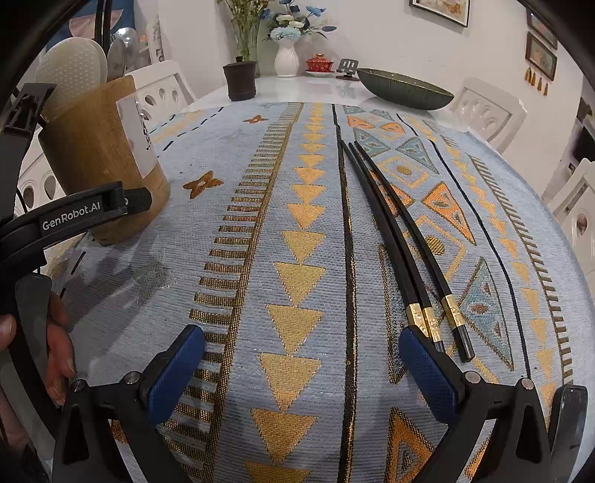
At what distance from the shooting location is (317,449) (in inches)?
3.04

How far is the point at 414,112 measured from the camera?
40.5 cm

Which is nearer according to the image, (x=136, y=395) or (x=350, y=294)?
(x=136, y=395)

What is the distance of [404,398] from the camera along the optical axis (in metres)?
0.09

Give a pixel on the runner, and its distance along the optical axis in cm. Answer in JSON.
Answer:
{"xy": [297, 260], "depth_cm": 13.9}

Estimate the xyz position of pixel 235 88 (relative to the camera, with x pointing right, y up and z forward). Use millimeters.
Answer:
(-148, 411, 409)

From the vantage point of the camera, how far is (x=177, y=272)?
135 millimetres

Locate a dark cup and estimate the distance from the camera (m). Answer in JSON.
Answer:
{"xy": [240, 82], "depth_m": 0.397}

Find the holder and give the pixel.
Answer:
(96, 159)

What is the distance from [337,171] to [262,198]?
0.253 ft

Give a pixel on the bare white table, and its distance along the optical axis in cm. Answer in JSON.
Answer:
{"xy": [335, 89], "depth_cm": 50.6}

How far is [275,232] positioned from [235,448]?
0.429 ft

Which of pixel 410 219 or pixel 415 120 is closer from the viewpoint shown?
pixel 410 219

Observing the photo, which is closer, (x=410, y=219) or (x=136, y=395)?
(x=136, y=395)

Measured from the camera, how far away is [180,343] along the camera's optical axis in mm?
85

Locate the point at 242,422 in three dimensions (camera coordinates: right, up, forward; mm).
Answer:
(-26, -73, 85)

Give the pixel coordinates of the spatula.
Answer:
[70,74]

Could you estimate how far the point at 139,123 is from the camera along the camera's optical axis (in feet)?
0.40

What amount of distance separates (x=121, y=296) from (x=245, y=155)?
7.17 inches

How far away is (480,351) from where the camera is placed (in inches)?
3.87

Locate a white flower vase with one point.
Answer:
[286,58]

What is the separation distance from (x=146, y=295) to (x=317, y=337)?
11.0 cm

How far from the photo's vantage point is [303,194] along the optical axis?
0.18 m
